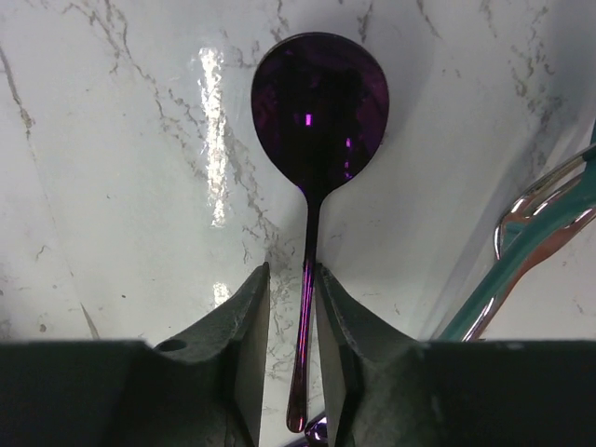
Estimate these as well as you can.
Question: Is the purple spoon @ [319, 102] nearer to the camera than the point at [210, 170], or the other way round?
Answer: purple spoon @ [319, 102]

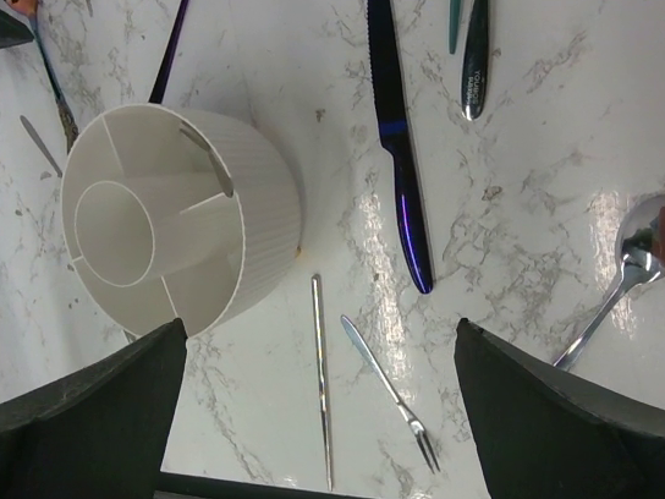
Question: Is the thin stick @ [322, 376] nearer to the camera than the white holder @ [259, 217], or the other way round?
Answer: white holder

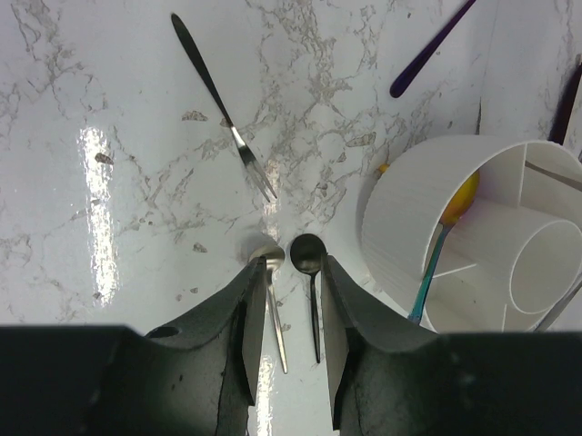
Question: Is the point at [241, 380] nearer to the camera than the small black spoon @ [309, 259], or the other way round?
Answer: point at [241, 380]

